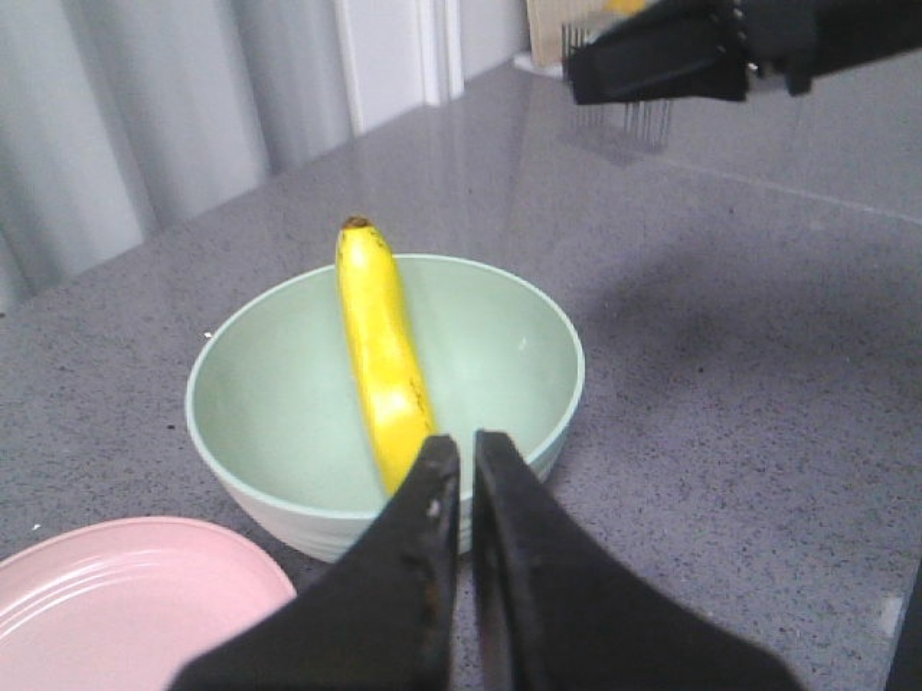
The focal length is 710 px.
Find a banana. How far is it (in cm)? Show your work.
Location: (382, 362)
Edge pixels: (350, 362), (413, 346)
Span in pixels = √((413 − 350)² + (362 − 346)²) = 65 px
Actual span ≈ 3.6 cm
Depth = focal length × actual span ÷ span in pixels = 710 × 3.6 ÷ 65 = 39.3 cm
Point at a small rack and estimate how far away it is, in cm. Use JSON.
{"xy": [618, 128], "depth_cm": 82.5}
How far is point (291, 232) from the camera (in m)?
0.650
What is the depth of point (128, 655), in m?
0.331
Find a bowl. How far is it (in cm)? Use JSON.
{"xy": [258, 418], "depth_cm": 38.9}
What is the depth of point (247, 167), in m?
0.742
